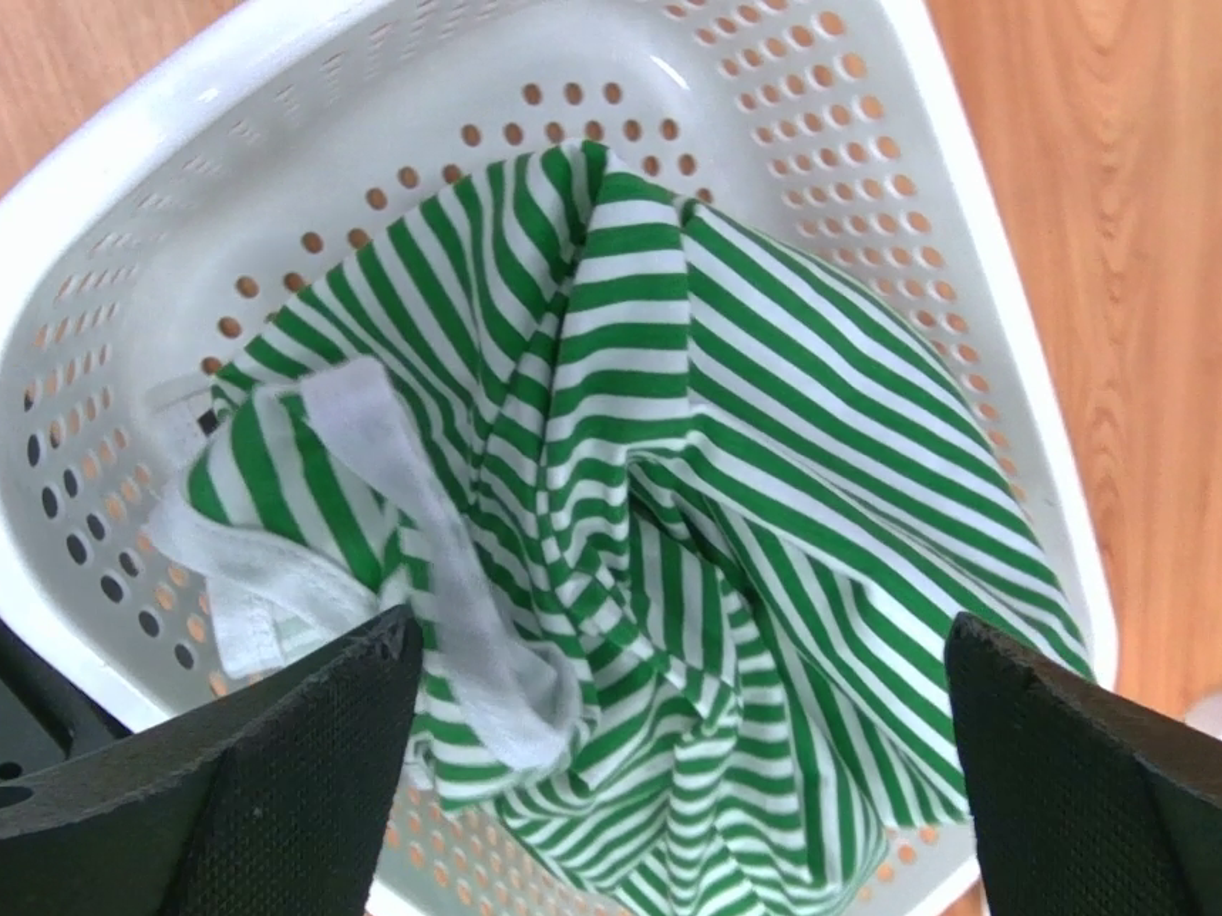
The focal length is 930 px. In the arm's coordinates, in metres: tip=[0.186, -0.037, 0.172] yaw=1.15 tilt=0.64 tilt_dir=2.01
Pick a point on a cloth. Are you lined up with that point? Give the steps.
Cloth: at (593, 431)
Spot straight below the gripper: (569, 517)
Offset right in the picture ≈ 0.007 m
Offset up in the picture ≈ 0.017 m
Picture right, in the arm's axes = (cos(yaw), sin(yaw)) = (cos(1.15), sin(1.15)) = (0.408, 0.913)
Picture up, in the arm's axes = (-sin(yaw), cos(yaw)) = (-0.913, 0.408)
Move = offset right × picture right + offset up × picture up = 0.007 × (0.408, 0.913) + 0.017 × (-0.913, 0.408) = (-0.013, 0.013) m
Goal = tip + move = (0.186, -0.037) + (-0.013, 0.013) = (0.173, -0.024) m
Length of the move = √((-0.013)² + 0.013²) = 0.018 m
Lined up (within 0.02 m)? 0.018 < 0.02, so yes
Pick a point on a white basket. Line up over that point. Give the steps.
White basket: at (777, 101)
Spot straight below the gripper: (569, 517)
Offset right in the picture ≈ 0.090 m
Offset up in the picture ≈ 0.083 m
Picture right, in the arm's axes = (cos(yaw), sin(yaw)) = (cos(1.15), sin(1.15)) = (0.408, 0.913)
Picture up, in the arm's axes = (-sin(yaw), cos(yaw)) = (-0.913, 0.408)
Move = offset right × picture right + offset up × picture up = 0.090 × (0.408, 0.913) + 0.083 × (-0.913, 0.408) = (-0.039, 0.116) m
Goal = tip + move = (0.186, -0.037) + (-0.039, 0.116) = (0.147, 0.079) m
Length of the move = √((-0.039)² + 0.116²) = 0.122 m
Lined up before moving (within 0.02 m)? 0.122 ≥ 0.02, so no
